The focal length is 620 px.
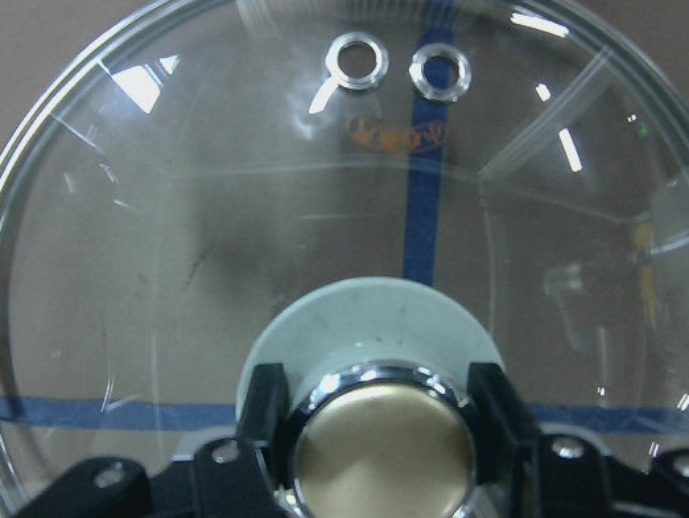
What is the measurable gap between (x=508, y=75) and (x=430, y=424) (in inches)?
4.23

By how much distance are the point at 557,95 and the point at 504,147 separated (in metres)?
0.021

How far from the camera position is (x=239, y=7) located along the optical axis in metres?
0.175

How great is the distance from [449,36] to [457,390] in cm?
10.4

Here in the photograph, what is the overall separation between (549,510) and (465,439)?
41 mm

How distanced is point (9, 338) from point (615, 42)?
0.205 m

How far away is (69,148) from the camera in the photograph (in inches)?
7.15

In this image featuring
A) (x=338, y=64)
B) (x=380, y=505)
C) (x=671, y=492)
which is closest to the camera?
(x=671, y=492)

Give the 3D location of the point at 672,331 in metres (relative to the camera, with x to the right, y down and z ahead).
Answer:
(0.107, 0.023, 0.203)

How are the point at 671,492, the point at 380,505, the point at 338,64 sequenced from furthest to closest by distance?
the point at 338,64
the point at 380,505
the point at 671,492

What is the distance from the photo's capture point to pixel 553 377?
8.17 inches

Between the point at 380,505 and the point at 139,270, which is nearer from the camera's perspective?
the point at 380,505

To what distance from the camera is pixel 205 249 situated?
19.0 centimetres

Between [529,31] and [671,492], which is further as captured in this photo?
[529,31]

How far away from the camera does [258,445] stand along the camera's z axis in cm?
11.3

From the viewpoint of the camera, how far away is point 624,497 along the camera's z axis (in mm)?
103

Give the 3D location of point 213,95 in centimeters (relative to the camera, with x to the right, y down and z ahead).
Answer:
(-3.9, -4.8, 18.0)

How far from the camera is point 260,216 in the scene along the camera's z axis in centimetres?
18.9

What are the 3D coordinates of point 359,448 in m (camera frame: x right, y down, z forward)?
(0.003, 0.040, 0.131)

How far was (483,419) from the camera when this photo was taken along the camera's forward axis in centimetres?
13.0

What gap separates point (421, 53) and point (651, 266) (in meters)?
0.100

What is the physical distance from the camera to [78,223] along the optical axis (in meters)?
0.186

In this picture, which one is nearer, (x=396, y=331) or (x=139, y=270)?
(x=396, y=331)
